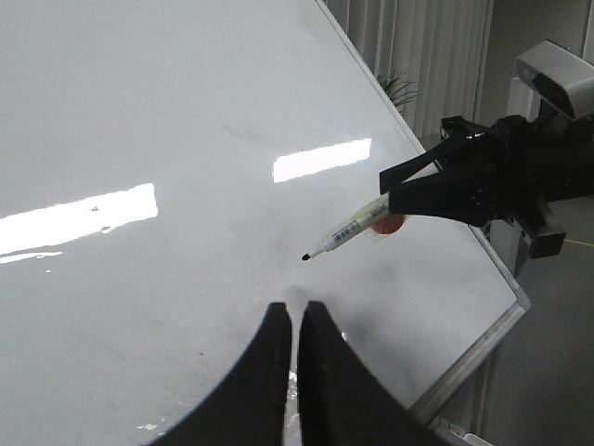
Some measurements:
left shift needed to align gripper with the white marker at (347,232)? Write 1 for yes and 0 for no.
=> 0
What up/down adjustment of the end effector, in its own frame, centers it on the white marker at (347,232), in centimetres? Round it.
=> down 8
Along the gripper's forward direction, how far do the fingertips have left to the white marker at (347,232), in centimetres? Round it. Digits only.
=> 24
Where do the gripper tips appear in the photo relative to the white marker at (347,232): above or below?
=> below
